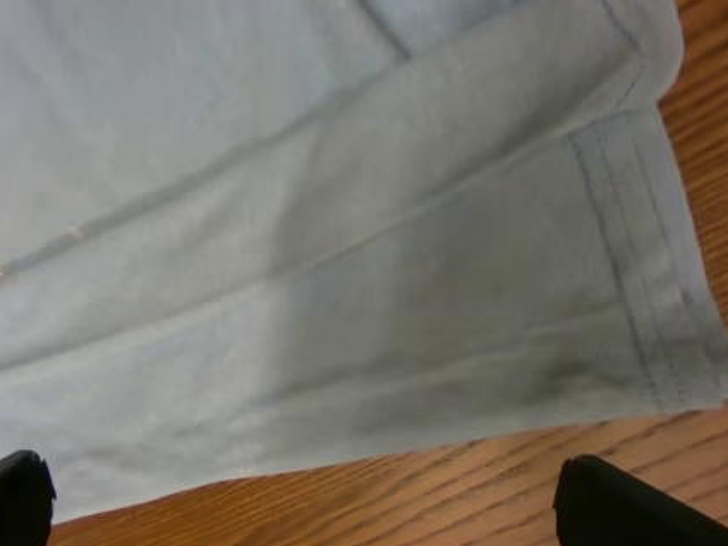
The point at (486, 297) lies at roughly 7.7 in from the camera.
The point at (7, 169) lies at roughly 7.9 in from the camera.
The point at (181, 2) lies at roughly 6.9 in from the camera.
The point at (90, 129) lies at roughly 7.6 in from the camera.
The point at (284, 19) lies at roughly 6.9 in from the camera.
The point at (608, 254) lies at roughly 7.3 in from the camera.
